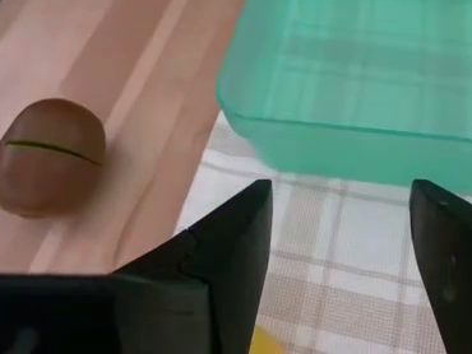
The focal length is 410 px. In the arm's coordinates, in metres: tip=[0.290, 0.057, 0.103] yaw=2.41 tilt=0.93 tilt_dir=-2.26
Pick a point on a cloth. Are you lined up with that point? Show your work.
Cloth: at (345, 303)
Where the gripper would land if it went straight down: (334, 291)
Gap right in the picture: about 0.005 m
Gap up in the picture: about -0.006 m
Picture right, in the arm's axes = (cos(yaw), sin(yaw)) = (cos(2.41), sin(2.41)) = (-0.744, 0.668)
Picture up, in the arm's axes = (-sin(yaw), cos(yaw)) = (-0.668, -0.744)
Move = gap right * picture right + gap up * picture up = 0.005 * (-0.744, 0.668) + (-0.006) * (-0.668, -0.744) = (0.000, 0.008) m
Goal = tip + move = (0.290, 0.057) + (0.000, 0.008) = (0.290, 0.065) m
Distance to move = sqrt(0.000^2 + 0.008^2) = 0.008 m
Lined up (within 0.02 m)? 0.008 < 0.02, so yes
